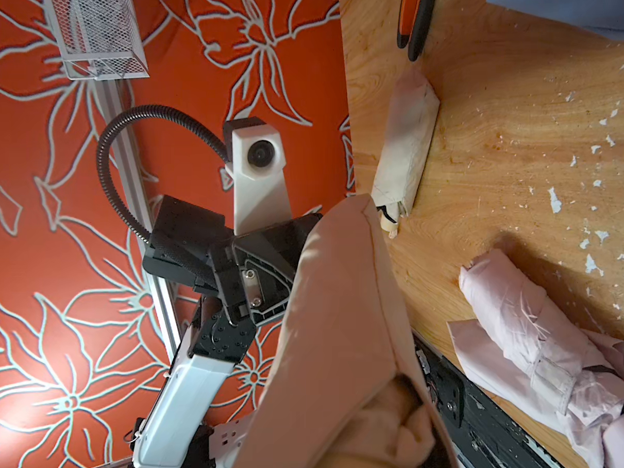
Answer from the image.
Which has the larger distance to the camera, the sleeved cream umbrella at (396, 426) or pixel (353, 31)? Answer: Pixel (353, 31).
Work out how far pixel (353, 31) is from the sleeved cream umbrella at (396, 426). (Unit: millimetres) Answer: About 659 mm.
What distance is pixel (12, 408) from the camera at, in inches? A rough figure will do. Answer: About 28 in.
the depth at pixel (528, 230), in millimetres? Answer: About 297 mm.
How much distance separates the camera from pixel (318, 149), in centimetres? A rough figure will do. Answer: About 75 cm.
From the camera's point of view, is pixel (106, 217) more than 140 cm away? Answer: No.
